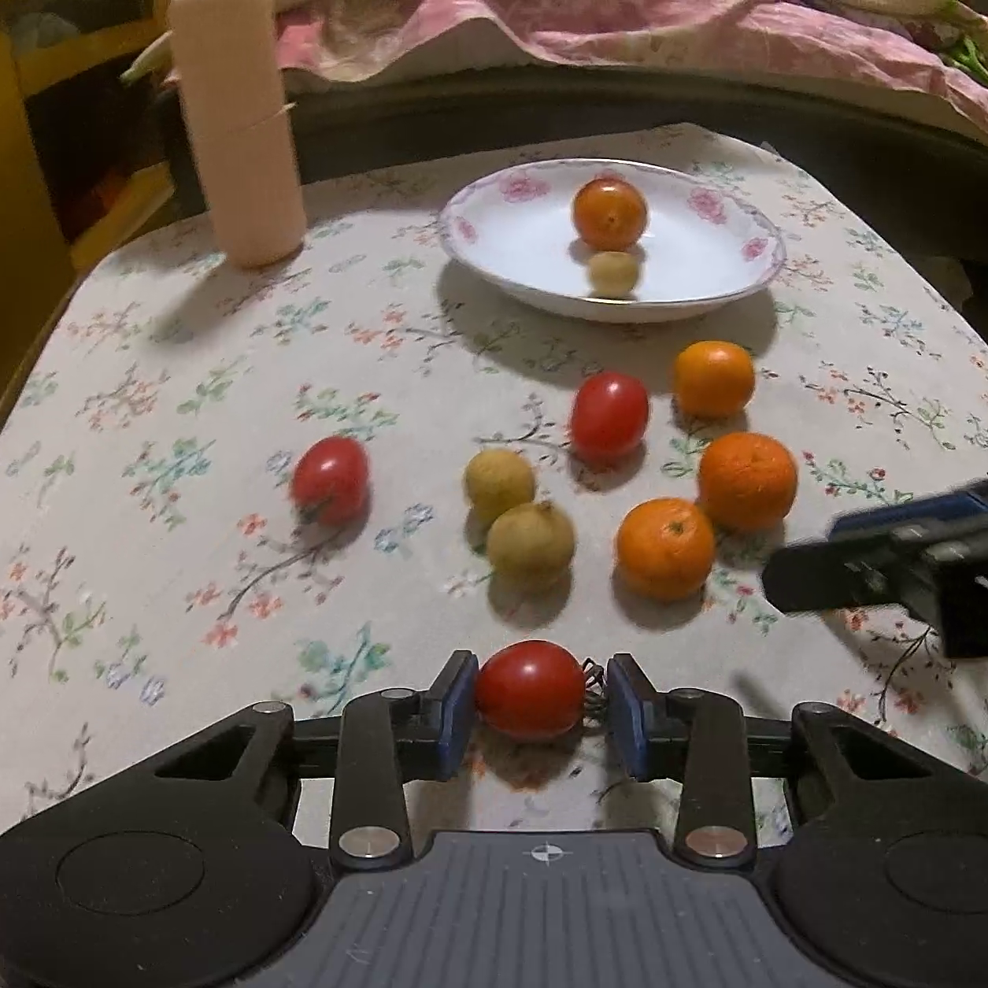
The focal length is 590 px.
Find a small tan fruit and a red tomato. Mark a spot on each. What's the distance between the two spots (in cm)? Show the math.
Small tan fruit: at (497, 474), depth: about 18.9 cm
Red tomato: at (528, 694), depth: about 13.8 cm
Difference across the image: about 5.9 cm
Depth difference = 18.9 - 13.8 = 5.1 cm
Straight-line distance = sqrt(difference across the image^2 + depth difference^2) = sqrt(5.9^2 + 5.1^2) = 7.8 cm
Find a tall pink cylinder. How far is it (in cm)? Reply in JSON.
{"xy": [261, 168], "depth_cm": 26.5}
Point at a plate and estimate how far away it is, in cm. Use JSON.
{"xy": [707, 250], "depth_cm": 31.0}
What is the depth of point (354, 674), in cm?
17.2
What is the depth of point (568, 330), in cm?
27.1
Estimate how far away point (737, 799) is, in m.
0.069
